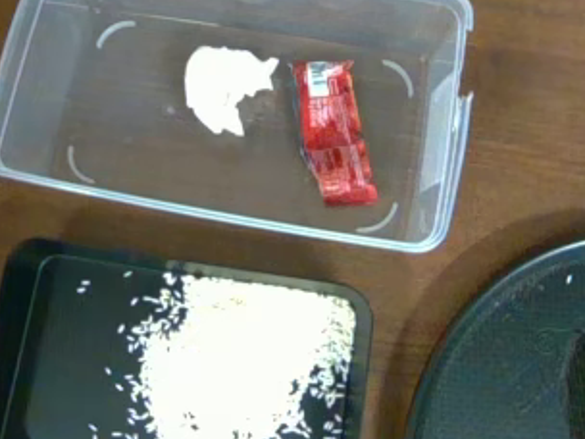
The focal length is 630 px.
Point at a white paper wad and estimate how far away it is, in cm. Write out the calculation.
Position in the image: (229, 89)
Edge pixels: (215, 134), (234, 51)
Apparent size = sqrt((234 - 215)**2 + (134 - 51)**2) = 85 px
Physical size ~ 6.8 cm
Depth = focal length * physical size / apparent size = 630 * 6.8 / 85 = 50.4 cm
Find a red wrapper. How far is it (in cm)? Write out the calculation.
Position in the image: (333, 133)
Edge pixels: (318, 62), (347, 205)
Apparent size = sqrt((347 - 318)**2 + (205 - 62)**2) = 146 px
Physical size ~ 11.8 cm
Depth = focal length * physical size / apparent size = 630 * 11.8 / 146 = 50.9 cm
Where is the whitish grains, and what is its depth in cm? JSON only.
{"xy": [231, 374], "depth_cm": 46.5}
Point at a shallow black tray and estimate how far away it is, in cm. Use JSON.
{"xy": [41, 357], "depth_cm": 47.8}
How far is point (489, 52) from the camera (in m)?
0.53
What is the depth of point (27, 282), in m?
0.48
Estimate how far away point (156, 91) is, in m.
0.53
